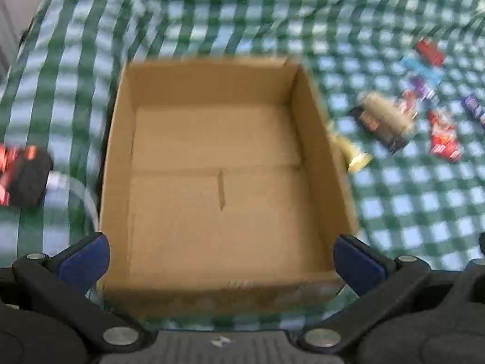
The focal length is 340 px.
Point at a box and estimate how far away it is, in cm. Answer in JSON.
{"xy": [219, 168], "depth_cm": 51.5}
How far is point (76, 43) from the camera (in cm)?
48.0
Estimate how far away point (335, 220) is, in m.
0.401
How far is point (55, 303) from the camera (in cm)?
6.8
